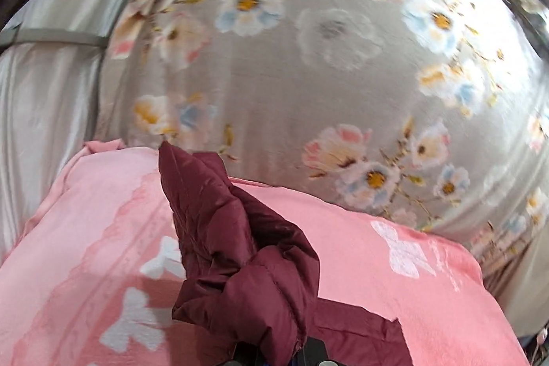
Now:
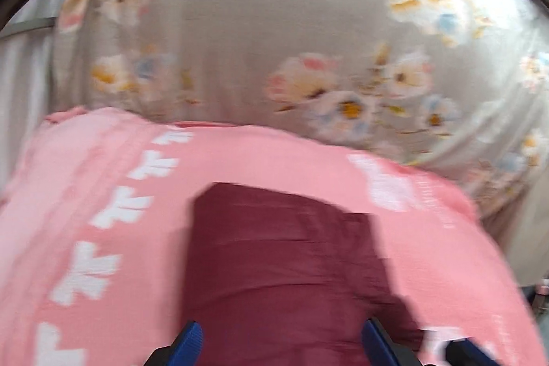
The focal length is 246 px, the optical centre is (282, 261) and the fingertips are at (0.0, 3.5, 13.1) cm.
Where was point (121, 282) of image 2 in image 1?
[179, 336]
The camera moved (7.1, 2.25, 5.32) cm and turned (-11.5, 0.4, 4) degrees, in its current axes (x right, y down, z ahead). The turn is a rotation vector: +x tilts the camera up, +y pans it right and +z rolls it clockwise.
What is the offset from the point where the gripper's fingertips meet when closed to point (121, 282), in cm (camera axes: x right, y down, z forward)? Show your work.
Same point in image 1: (179, 336)
Lens distortion: too large to triangulate
Depth by eye: about 27.3 cm
Right of the camera: about -21.3 cm
Down from the camera: about 2.8 cm
Offset = (right, down, depth) - fingertips = (-21.3, 2.8, 27.3) - (0.0, 3.5, 13.1) = (-21.3, -0.7, 14.2) cm
Would closing now pinch that exact spot? no
